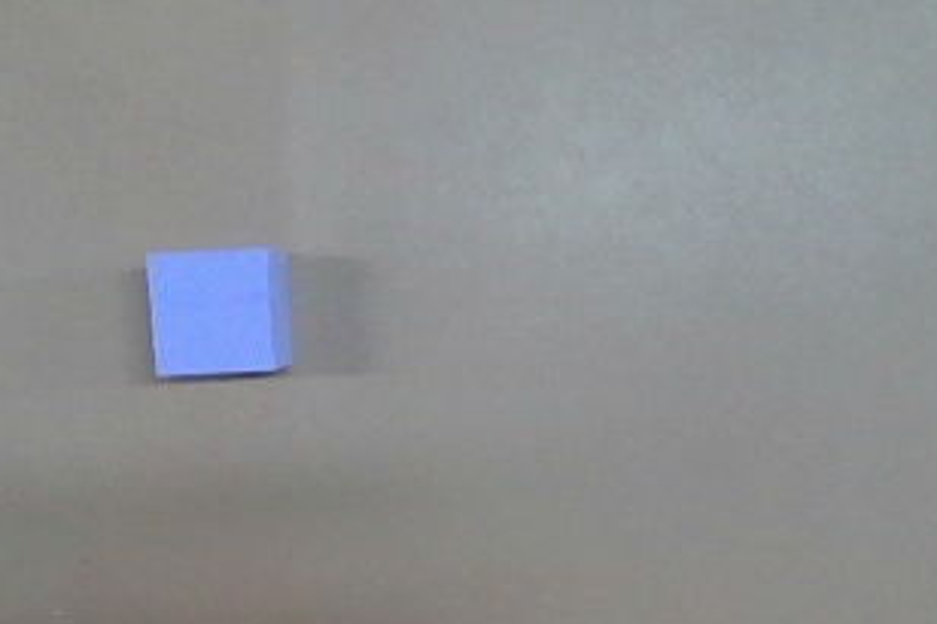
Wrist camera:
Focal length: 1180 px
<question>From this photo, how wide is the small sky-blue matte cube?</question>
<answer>~2.6 in</answer>
